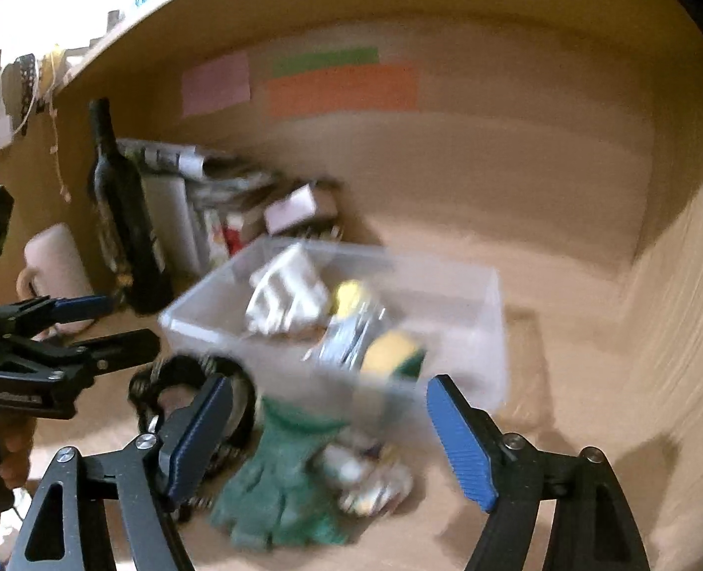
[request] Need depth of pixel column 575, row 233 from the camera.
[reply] 12.6 inches
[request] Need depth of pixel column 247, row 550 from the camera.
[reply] 5.1 inches
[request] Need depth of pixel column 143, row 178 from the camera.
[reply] 13.5 inches
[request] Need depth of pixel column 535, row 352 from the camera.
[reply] 10.8 inches
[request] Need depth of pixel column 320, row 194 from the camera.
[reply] 15.0 inches
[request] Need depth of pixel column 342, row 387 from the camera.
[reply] 7.2 inches
